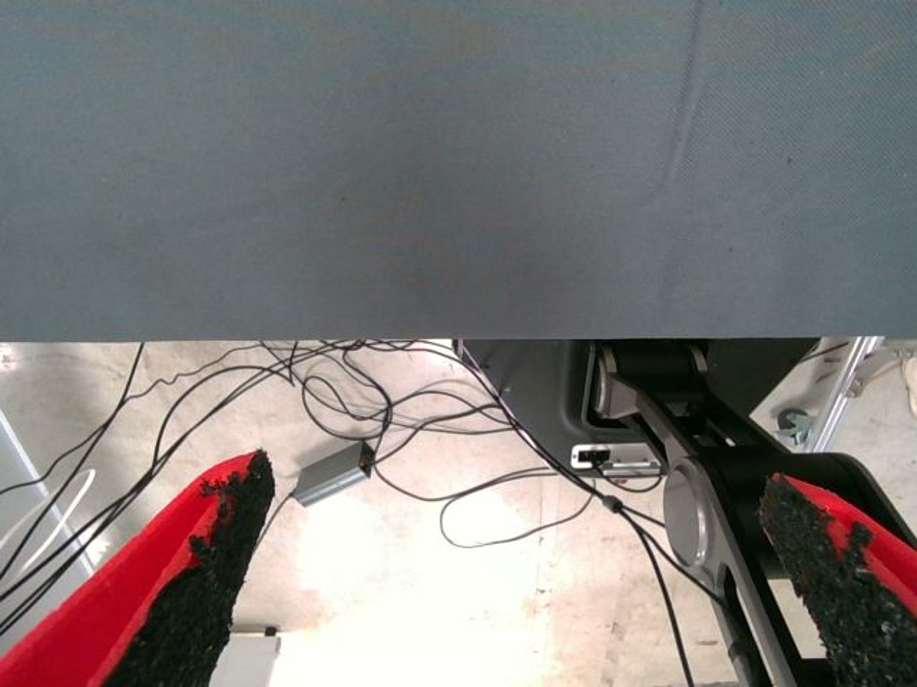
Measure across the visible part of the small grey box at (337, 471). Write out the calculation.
Physical span: about 23.5 cm
Edges: (294, 493), (372, 455)
Span in the image = sqrt((372 - 294)^2 + (493 - 455)^2) = 87 px
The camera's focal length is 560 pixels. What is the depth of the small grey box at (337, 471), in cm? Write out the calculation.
Distance = focal length * physical span / span in the image = 560 * 23.5 / 87 = 151.3 cm
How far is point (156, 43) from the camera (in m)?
0.188
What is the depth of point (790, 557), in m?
0.090
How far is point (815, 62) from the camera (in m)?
0.196
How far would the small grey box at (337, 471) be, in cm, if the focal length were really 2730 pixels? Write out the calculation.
Distance = focal length * physical span / span in the image = 2730 * 23.5 / 87 = 737.4 cm
